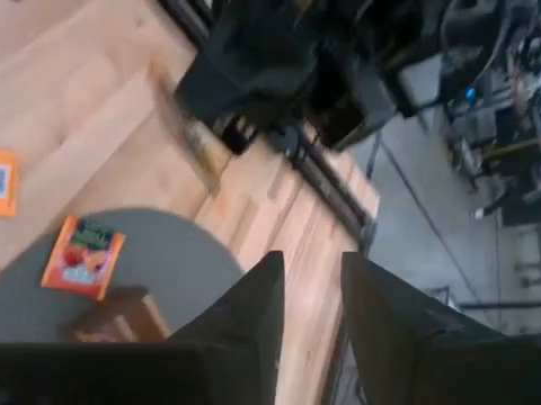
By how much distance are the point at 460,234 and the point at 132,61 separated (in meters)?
4.595

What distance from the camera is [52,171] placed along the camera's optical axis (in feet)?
1.308

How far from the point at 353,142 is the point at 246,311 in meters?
0.205

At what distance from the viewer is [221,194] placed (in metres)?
0.568

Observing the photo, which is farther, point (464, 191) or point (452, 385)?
point (464, 191)

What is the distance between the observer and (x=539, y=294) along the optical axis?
451.5cm

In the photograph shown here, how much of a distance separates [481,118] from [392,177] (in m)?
2.549

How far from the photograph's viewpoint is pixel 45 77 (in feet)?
1.359

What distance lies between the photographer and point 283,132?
0.675m

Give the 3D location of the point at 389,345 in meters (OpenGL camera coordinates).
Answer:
(0.024, -0.029, -0.072)

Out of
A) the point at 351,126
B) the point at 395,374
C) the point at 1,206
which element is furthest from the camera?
the point at 1,206

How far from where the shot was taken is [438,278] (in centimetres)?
351.5

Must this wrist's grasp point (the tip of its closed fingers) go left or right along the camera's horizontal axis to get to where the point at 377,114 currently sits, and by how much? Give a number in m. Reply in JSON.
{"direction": "right", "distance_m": 0.055}

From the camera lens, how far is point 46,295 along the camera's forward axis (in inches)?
14.58

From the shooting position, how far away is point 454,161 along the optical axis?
4.747 m

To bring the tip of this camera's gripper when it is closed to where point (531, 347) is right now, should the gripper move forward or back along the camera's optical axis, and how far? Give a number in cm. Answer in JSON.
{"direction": "back", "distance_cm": 7.1}

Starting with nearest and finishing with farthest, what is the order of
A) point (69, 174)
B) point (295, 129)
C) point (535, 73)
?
point (69, 174) < point (295, 129) < point (535, 73)

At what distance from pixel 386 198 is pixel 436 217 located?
1.154m

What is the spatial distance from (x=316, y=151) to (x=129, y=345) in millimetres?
734

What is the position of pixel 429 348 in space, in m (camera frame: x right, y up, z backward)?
(0.026, -0.023, -0.057)

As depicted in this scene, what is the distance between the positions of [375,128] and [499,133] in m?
5.243

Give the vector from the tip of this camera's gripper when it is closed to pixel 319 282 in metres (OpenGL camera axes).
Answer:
(0.082, -0.137, -0.595)

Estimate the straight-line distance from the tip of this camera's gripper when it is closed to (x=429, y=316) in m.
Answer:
0.046

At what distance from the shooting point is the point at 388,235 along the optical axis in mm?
2913

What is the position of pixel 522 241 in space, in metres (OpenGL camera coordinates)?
(3.410, -0.525, -4.779)

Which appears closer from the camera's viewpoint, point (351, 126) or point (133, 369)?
point (133, 369)
